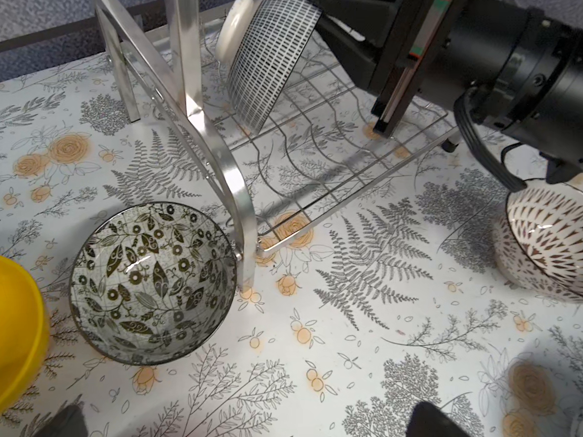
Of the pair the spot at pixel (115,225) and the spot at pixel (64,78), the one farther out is the spot at pixel (64,78).
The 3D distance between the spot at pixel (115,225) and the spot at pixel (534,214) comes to 41 cm.
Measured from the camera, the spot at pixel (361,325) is 31 cm away.
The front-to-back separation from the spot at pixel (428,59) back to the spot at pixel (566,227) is 19 cm.
